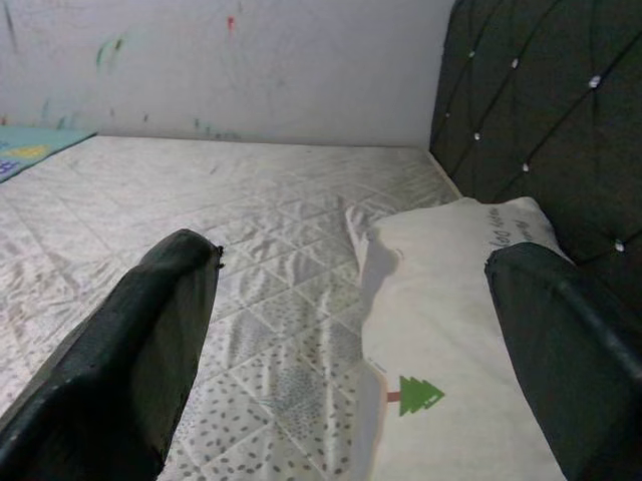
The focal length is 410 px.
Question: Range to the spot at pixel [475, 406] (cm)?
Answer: about 35.1 cm

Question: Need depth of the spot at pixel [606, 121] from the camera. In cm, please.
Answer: about 56.4 cm

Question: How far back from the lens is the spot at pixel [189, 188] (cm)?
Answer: about 107.2 cm

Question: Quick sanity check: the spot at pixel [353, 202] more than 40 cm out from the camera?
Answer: yes

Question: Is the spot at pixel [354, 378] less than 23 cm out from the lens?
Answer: no

